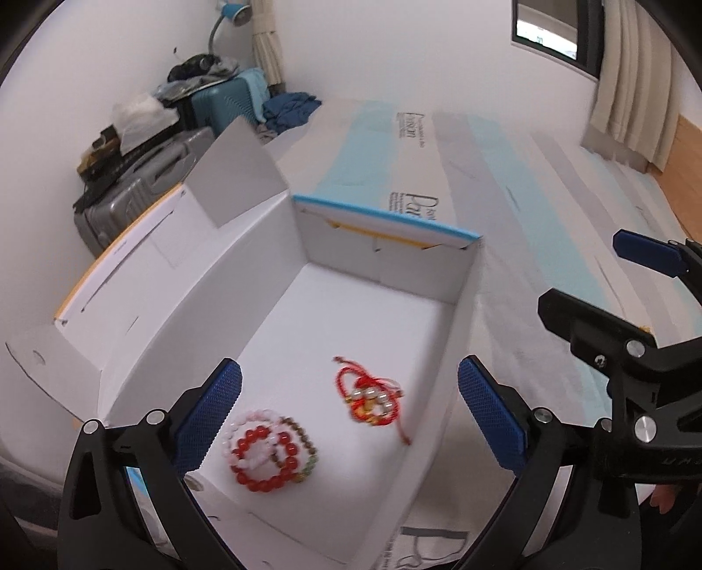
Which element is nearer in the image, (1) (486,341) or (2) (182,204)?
(1) (486,341)

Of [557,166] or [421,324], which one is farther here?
[557,166]

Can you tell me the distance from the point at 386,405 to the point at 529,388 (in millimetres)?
182

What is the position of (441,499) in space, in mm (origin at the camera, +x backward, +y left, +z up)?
(-192, -90, -205)

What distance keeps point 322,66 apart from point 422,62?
41.2cm

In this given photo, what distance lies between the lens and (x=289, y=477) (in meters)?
0.209

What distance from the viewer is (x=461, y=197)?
536 millimetres

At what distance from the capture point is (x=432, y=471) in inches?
8.43

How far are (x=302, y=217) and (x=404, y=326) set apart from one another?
7.46 inches

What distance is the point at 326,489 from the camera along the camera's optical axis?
0.211 meters

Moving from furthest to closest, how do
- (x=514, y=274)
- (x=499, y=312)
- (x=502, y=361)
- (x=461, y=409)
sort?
(x=514, y=274) → (x=499, y=312) → (x=502, y=361) → (x=461, y=409)

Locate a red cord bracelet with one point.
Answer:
[373,397]

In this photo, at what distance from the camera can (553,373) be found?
26.6 cm

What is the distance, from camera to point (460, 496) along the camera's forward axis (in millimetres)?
191

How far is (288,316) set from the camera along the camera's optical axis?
346 mm

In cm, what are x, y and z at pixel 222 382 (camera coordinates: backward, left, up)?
(-8.9, 4.7, -3.5)

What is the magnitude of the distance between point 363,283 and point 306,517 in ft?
0.984

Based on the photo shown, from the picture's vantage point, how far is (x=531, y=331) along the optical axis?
1.014 ft
